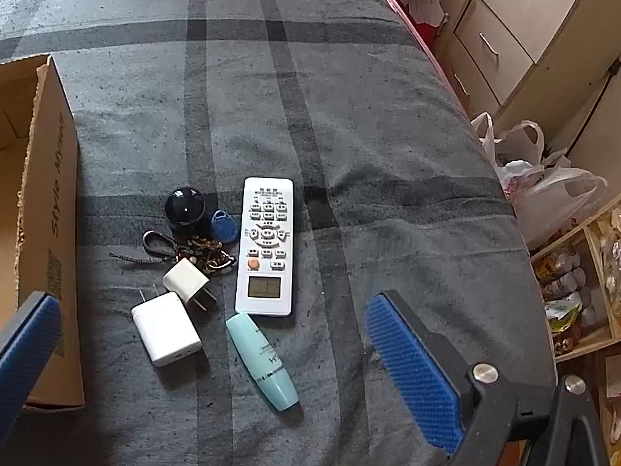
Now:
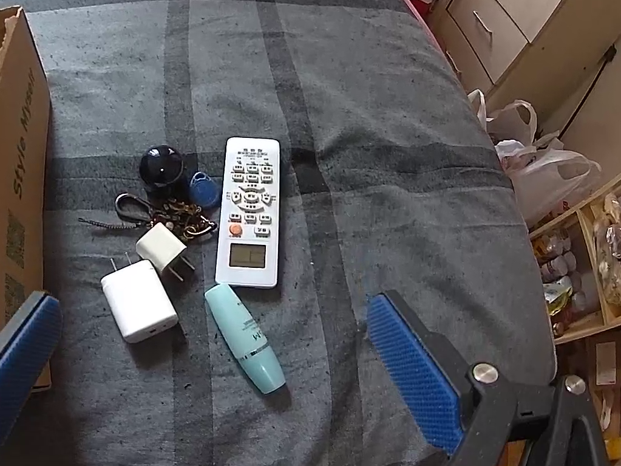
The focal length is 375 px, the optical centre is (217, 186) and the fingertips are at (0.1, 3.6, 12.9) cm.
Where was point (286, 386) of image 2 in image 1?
[299, 404]
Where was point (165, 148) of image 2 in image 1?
[188, 189]
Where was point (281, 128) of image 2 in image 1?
[295, 167]
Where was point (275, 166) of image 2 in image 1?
[289, 204]
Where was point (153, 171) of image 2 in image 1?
[178, 211]
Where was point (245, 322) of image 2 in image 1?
[262, 347]
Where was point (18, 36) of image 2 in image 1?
[49, 85]
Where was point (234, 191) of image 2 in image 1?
[251, 228]
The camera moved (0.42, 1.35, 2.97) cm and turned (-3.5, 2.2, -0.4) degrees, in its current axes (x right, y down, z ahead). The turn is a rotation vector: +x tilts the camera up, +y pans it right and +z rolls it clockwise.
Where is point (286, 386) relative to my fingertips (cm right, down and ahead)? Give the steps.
In image 1: (299, 404)
Lens distortion: too large to triangulate
Estimated depth ≈ 24.5 cm
Right of the camera ≈ 5.1 cm
Down from the camera ≈ 14.7 cm
From the fingertips = (right, down, depth) - fingertips = (5.1, 14.7, 24.5) - (0.1, 3.6, 12.9) = (5.0, 11.1, 11.6) cm
Is that point where the fingertips would close? no
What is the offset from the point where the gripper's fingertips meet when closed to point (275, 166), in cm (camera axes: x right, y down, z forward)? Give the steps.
In image 1: (289, 204)
Lens distortion: too large to triangulate
Estimated depth ≈ 31.9 cm
Right of the camera = (x - centre x) · depth / focal length = (275 - 217) · 31.9 / 375 = 4.9 cm
Down from the camera = (y - centre y) · depth / focal length = (166 - 186) · 31.9 / 375 = -1.7 cm
From the fingertips = (right, down, depth) - fingertips = (4.9, -1.7, 31.9) - (0.1, 3.6, 12.9) = (4.8, -5.3, 19.0) cm
Is that point where the fingertips would close? no
